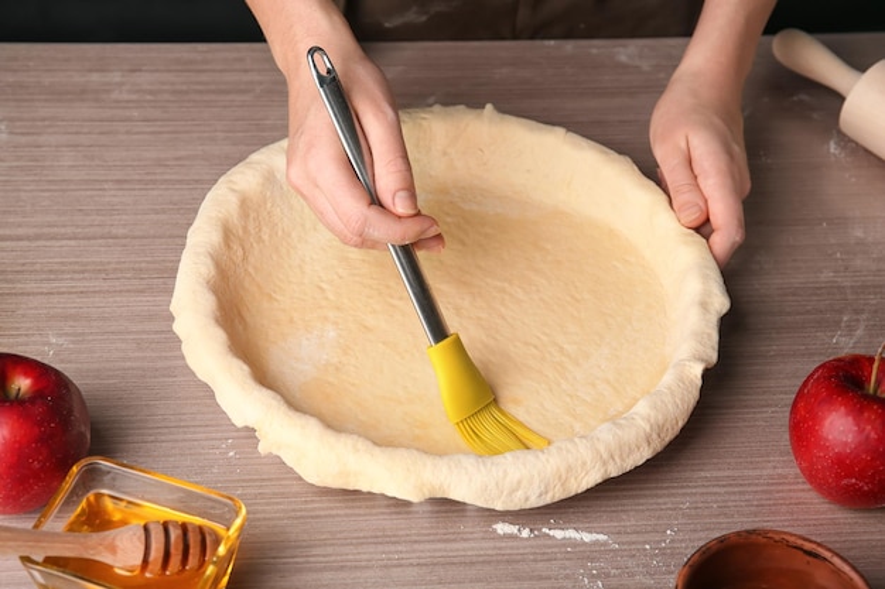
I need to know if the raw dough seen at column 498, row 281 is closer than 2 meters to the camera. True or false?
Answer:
True.
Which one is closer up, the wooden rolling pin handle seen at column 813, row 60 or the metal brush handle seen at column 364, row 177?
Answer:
The metal brush handle.
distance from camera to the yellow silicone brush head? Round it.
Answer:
0.81 meters.
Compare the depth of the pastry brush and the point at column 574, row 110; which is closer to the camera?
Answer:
The pastry brush.
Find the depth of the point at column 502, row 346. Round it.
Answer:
0.86 meters.
